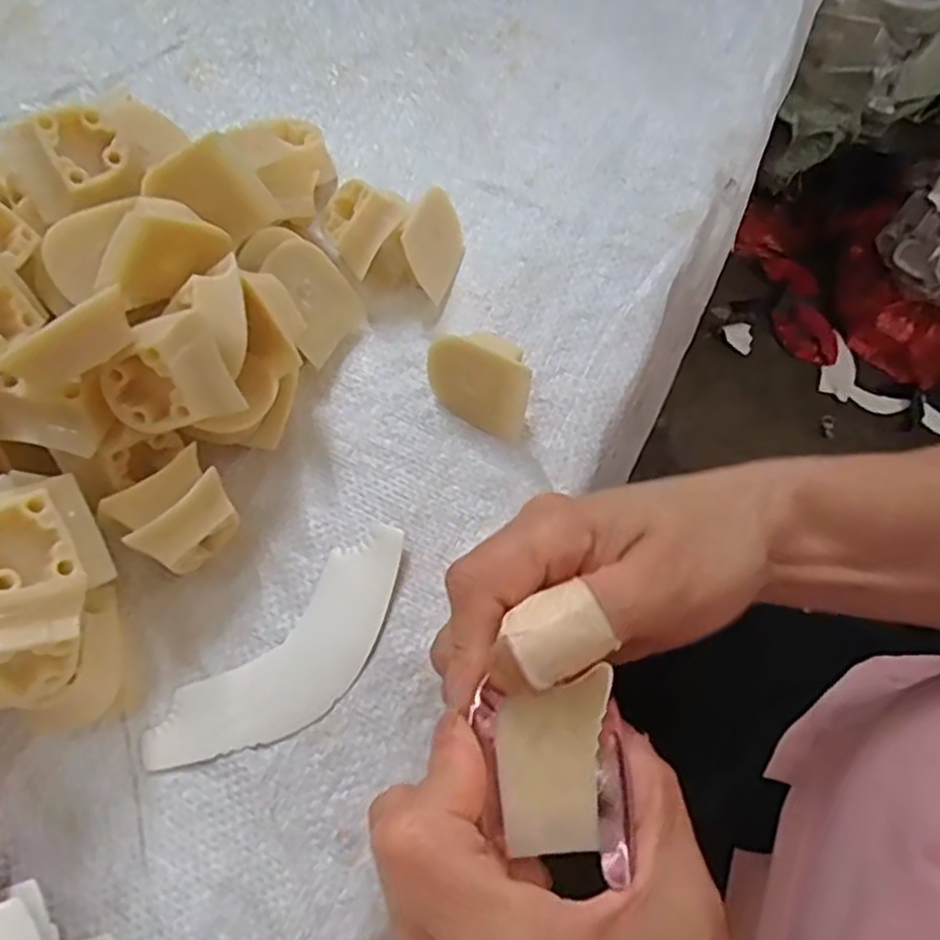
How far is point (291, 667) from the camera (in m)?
0.269
